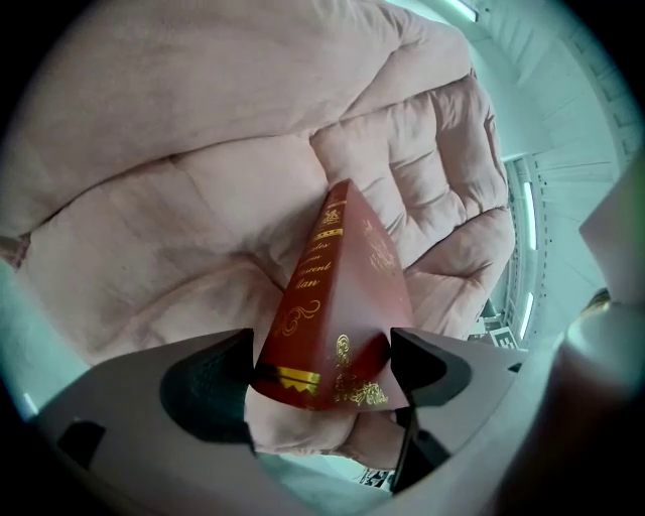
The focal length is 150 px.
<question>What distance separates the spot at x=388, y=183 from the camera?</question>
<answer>0.283 m</answer>
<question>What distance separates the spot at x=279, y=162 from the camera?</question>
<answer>0.156 m</answer>
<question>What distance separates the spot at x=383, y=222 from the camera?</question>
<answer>0.296 m</answer>
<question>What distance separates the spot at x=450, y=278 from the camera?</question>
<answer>0.286 m</answer>
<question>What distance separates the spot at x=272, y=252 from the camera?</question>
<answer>0.177 m</answer>
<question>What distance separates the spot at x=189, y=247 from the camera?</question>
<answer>0.092 m</answer>
